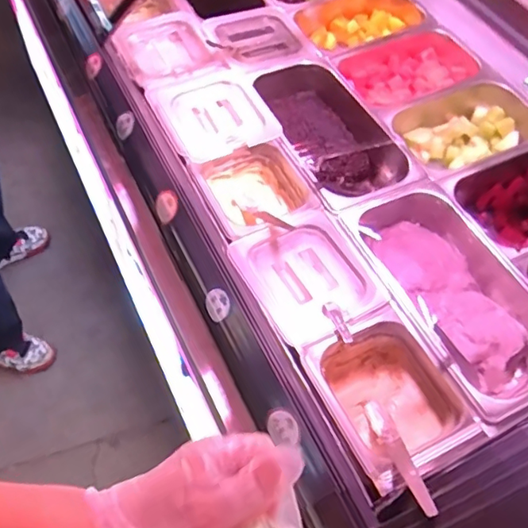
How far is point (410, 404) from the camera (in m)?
0.619
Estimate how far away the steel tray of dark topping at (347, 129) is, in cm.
90.8
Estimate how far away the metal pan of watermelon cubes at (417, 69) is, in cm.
100.0
